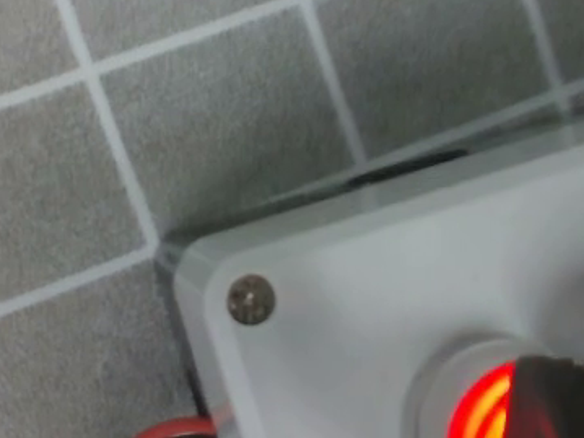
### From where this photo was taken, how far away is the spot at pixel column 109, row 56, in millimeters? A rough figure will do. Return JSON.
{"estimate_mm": 195}

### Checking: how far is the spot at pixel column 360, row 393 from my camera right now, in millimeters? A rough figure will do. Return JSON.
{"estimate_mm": 139}

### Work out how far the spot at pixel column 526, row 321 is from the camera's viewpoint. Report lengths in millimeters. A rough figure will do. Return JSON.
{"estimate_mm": 143}

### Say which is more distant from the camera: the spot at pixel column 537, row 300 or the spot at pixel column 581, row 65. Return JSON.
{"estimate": "spot at pixel column 581, row 65"}

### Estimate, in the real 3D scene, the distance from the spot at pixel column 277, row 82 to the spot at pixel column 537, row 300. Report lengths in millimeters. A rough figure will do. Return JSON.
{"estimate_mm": 80}

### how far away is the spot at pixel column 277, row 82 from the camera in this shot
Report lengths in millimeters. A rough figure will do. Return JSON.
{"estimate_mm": 203}

